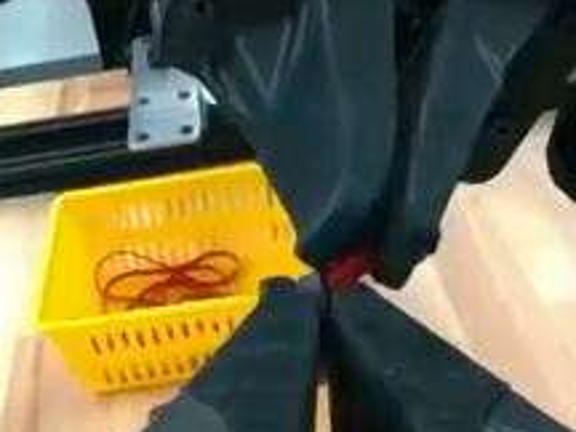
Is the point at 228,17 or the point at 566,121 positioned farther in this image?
the point at 566,121

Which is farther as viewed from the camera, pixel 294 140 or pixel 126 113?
pixel 126 113

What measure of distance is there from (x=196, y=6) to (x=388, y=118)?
6.1cm

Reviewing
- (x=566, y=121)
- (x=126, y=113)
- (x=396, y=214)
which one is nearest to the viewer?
(x=396, y=214)

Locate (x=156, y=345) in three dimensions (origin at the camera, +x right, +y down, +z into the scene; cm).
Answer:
(-6.2, 6.0, 40.5)

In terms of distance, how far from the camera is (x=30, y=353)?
0.456 m

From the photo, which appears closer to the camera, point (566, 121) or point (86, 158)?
point (566, 121)

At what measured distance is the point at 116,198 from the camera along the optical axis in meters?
0.477

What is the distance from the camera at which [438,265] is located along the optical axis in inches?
18.95

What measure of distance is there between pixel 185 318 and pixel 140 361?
1.46 inches

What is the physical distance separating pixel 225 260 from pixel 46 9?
2.819 metres

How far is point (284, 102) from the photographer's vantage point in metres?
0.133

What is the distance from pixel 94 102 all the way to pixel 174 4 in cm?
53.2

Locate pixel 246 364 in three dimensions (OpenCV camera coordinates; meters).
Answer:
(-0.004, 0.013, 0.080)

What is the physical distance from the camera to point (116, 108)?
637mm

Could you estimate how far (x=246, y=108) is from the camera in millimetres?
148

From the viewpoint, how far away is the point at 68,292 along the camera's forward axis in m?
0.436

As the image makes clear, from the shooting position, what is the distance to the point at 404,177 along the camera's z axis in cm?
11.0

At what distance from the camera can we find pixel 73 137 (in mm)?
618

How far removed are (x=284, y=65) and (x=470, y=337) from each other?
318mm

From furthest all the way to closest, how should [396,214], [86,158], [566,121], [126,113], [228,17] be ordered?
[126,113]
[86,158]
[566,121]
[228,17]
[396,214]

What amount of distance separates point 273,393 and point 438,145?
5.1 centimetres

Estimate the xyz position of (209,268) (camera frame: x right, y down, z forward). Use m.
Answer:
(-0.045, 0.029, 0.490)
